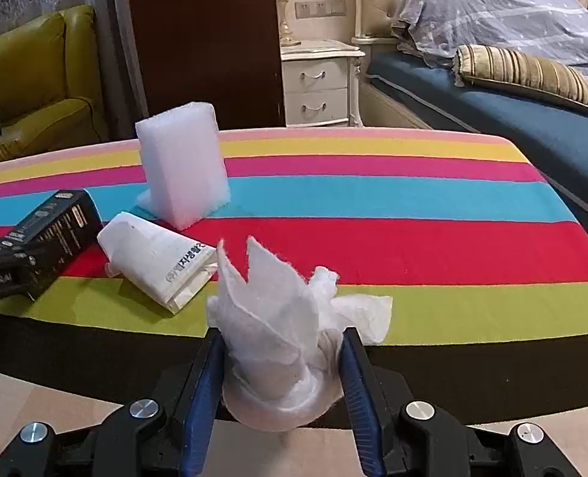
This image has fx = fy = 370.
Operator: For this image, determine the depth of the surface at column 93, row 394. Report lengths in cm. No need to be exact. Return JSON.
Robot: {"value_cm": 16}
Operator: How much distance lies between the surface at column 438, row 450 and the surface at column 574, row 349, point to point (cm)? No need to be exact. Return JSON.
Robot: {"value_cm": 16}
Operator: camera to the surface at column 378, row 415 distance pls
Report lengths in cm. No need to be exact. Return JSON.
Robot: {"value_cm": 8}
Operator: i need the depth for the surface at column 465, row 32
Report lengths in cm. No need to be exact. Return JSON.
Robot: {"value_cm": 123}
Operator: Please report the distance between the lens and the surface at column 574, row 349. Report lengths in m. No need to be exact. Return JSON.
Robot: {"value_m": 0.15}
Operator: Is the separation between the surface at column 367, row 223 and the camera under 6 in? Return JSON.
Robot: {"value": false}
